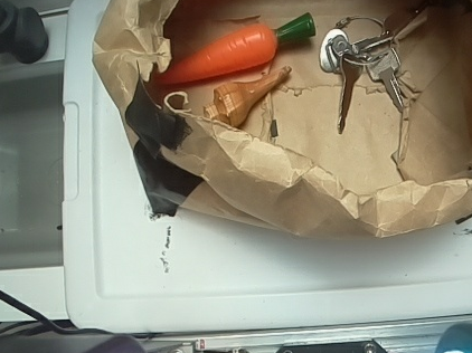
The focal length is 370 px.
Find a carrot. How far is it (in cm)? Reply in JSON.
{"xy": [227, 55], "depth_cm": 28.2}
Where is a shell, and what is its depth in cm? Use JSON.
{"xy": [243, 97], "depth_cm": 27.0}
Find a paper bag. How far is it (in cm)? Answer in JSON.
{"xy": [310, 194], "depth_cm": 18.1}
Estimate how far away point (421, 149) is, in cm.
28.5
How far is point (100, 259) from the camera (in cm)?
28.0
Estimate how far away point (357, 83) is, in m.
0.29
